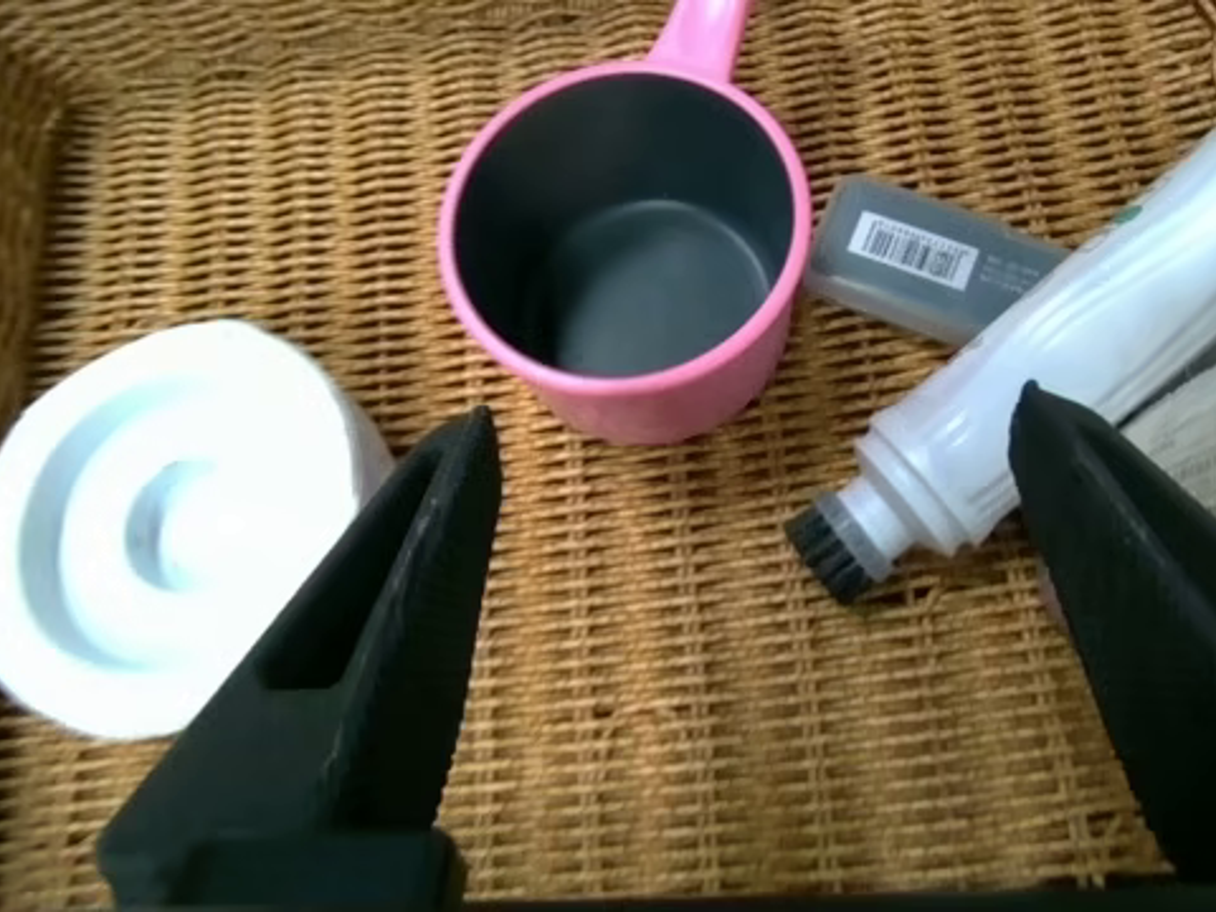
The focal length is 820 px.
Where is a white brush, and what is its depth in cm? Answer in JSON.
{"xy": [1110, 302], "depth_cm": 18.1}
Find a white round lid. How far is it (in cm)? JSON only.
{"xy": [160, 520], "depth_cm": 22.0}
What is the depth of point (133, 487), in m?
0.216
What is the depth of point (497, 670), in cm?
22.0
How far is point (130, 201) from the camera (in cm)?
27.4
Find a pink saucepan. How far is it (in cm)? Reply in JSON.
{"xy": [627, 241], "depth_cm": 23.3}
